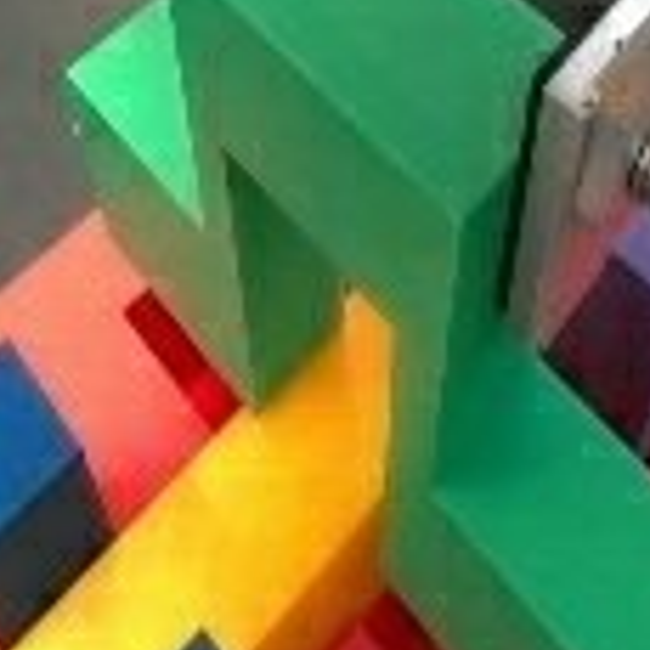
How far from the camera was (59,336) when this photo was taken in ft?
0.855

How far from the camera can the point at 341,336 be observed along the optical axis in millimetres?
218

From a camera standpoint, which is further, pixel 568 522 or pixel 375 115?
pixel 568 522

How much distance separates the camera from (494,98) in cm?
12.0

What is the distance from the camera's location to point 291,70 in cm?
12.6

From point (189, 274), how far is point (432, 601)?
76 mm

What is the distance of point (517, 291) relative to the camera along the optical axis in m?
0.125

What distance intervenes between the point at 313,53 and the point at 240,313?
0.231 ft

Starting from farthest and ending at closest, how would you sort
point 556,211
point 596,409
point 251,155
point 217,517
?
1. point 596,409
2. point 217,517
3. point 251,155
4. point 556,211

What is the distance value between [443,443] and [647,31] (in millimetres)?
63

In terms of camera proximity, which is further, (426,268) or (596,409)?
(596,409)

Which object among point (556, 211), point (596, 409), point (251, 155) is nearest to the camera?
point (556, 211)

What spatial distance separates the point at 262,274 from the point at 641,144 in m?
0.096

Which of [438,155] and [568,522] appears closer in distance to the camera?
[438,155]

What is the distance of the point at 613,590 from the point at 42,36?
1.127 ft

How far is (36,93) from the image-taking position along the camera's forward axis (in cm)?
39.0

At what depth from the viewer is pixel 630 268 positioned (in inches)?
7.44

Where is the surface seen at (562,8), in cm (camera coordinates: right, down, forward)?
(9.6, -9.6, 35.2)

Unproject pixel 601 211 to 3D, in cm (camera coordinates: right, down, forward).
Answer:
(3.5, -1.1, 11.0)

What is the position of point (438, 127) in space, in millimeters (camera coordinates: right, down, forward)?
(15, -20, 118)

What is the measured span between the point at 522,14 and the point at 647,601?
0.244ft

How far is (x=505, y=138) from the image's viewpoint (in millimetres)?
116

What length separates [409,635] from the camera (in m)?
0.240
